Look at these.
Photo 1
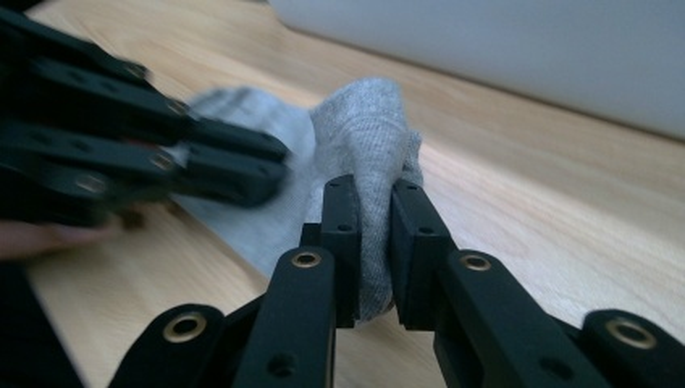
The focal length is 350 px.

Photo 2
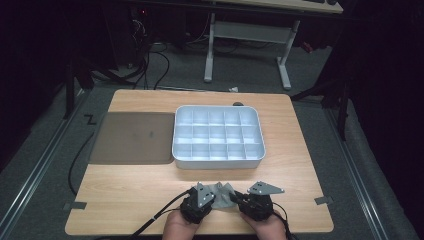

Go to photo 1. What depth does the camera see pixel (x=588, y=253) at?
I'd say 12.0 cm.
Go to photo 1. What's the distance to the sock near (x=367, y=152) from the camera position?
The sock near (x=367, y=152) sits about 9.9 cm away.
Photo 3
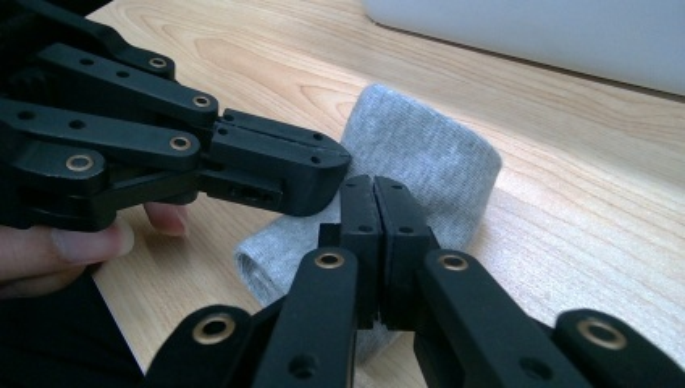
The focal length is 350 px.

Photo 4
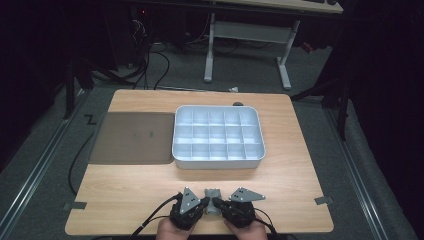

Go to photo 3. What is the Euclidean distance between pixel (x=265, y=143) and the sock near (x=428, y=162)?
The distance is about 4.6 cm.
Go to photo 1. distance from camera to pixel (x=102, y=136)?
Roughly 13.8 cm from the viewpoint.
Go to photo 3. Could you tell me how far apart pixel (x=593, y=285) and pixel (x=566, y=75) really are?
About 10.1 cm, straight-line.
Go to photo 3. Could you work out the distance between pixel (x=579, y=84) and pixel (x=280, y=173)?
Estimated: 14.1 cm.
